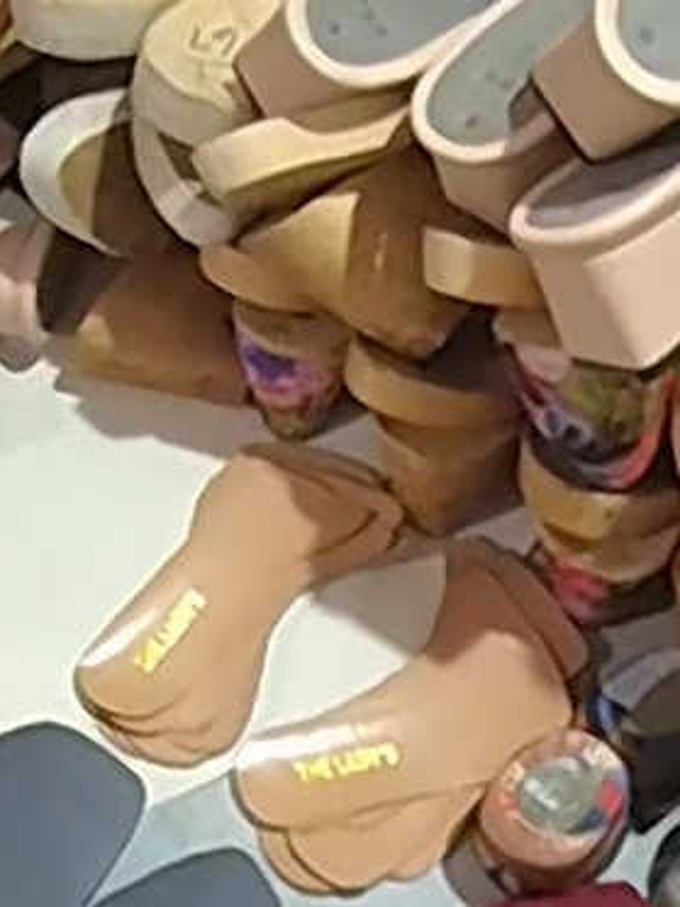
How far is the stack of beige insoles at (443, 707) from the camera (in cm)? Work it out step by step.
Endpoints: (272, 869), (553, 597)
Actual span ≈ 17.8 cm
Span in the image = √((553 - 272)² + (869 - 597)²) = 391 px
Focal length ≈ 1570 px
Distance = focal length × actual span / span in the image = 1570 × 17.8 / 391 = 71.5 cm
